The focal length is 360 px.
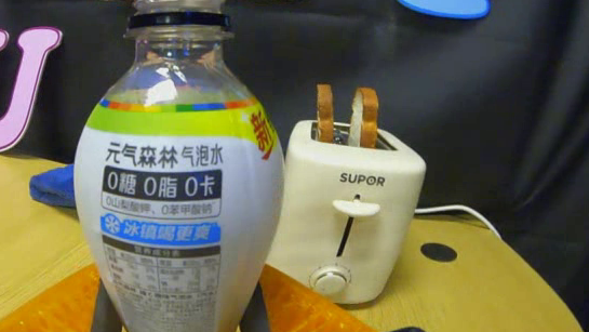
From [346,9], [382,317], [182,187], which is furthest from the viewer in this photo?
[346,9]

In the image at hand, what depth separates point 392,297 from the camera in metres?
0.309

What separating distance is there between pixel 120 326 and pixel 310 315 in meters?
0.067

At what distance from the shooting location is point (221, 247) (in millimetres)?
95

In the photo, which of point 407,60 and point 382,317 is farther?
point 407,60

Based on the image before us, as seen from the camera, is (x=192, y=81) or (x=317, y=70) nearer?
(x=192, y=81)

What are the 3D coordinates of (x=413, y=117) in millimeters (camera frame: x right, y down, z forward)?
(192, -78, 529)

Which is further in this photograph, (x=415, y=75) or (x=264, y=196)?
(x=415, y=75)

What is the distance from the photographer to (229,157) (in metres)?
0.093

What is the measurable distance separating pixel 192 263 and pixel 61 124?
2.026 ft

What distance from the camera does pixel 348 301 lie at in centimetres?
28.9

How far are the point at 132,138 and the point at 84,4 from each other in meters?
0.574

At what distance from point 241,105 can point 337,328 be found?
9.2 centimetres

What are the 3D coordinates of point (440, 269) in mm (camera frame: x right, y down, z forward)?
(172, 134, 357)

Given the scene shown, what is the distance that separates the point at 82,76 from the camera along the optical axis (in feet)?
1.678

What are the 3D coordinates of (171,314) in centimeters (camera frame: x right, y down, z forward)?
(-3.6, 5.7, 10.0)

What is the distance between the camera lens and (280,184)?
0.111 meters

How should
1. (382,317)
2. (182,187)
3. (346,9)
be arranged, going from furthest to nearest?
1. (346,9)
2. (382,317)
3. (182,187)

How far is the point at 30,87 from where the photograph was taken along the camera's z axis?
1.578 ft

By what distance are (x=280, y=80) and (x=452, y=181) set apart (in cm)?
35.3

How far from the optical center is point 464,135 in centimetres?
54.0

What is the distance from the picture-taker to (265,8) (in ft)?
1.616

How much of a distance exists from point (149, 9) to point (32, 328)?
0.124 metres
